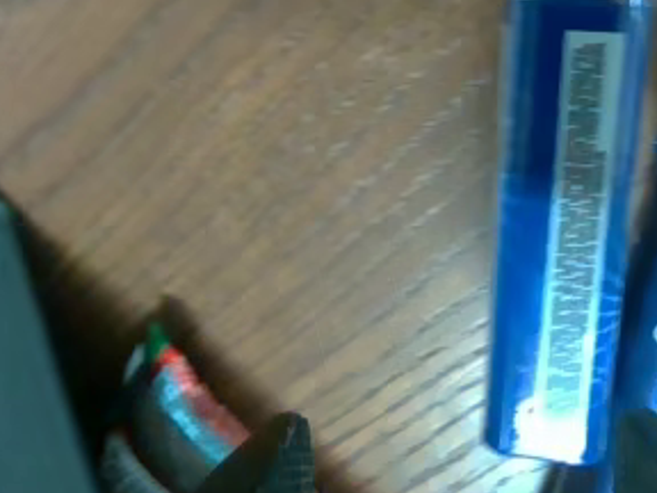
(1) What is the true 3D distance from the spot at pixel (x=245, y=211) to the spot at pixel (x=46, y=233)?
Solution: About 2.1 inches.
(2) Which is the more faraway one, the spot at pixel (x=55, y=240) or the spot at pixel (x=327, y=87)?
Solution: The spot at pixel (x=55, y=240).
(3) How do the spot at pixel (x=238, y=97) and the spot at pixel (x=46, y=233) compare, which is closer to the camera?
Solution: The spot at pixel (x=238, y=97).
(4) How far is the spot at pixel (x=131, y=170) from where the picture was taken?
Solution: About 7.0 inches.
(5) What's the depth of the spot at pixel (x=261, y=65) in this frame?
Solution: About 6.2 inches.
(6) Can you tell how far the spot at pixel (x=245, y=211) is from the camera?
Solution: About 6.7 inches.
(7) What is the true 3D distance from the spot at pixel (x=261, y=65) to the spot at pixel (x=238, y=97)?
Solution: About 0.4 inches.
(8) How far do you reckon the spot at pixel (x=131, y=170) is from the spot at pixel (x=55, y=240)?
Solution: About 1.2 inches.
